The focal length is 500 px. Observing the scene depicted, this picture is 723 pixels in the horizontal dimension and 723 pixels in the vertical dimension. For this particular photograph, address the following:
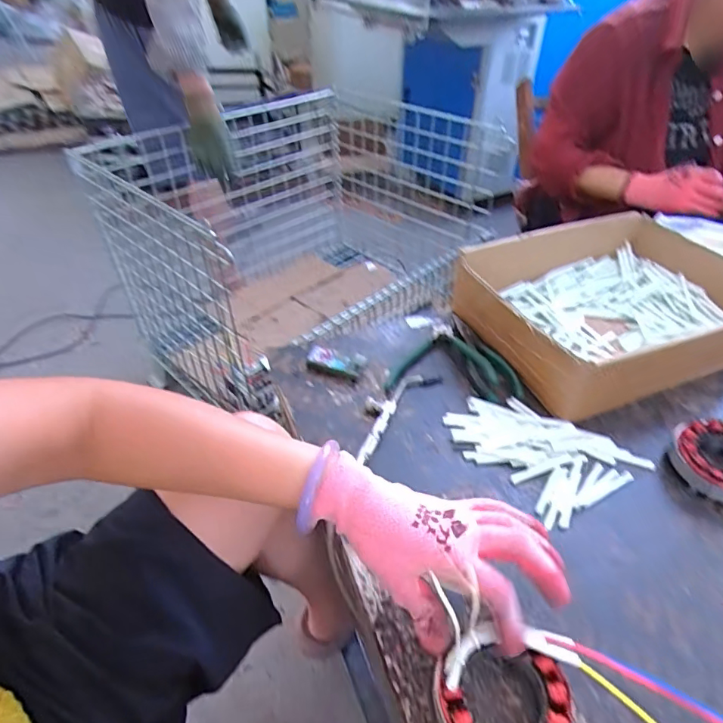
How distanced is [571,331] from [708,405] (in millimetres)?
169

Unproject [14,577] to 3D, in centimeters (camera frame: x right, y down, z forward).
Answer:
(-27.8, 17.3, 39.7)

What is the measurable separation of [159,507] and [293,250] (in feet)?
4.462

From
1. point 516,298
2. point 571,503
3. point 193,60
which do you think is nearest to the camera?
point 571,503

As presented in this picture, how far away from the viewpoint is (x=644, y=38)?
0.912 metres

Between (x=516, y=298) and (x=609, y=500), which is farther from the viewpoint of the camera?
(x=516, y=298)

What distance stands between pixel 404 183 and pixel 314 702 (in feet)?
4.030

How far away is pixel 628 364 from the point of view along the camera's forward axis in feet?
1.633

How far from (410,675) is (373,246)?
1446 mm

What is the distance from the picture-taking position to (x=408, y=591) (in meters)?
0.339

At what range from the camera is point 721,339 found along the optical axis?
0.512 meters

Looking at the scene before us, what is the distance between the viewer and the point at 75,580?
1.307 feet

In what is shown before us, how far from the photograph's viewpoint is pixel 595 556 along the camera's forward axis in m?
0.423

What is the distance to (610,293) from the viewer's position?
688 millimetres

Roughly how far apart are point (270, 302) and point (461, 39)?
3.434 feet

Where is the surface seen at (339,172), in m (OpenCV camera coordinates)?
(-0.069, -0.602, 1.575)

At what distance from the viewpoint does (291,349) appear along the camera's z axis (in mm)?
619

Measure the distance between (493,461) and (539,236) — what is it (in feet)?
1.106

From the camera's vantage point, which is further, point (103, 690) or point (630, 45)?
point (630, 45)

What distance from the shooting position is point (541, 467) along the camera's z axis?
1.592 feet

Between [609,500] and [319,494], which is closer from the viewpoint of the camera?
[319,494]

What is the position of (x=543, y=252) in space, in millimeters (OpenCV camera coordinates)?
(251, -151, 684)

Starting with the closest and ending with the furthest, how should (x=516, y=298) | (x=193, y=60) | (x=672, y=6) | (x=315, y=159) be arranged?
(x=516, y=298) < (x=672, y=6) < (x=193, y=60) < (x=315, y=159)
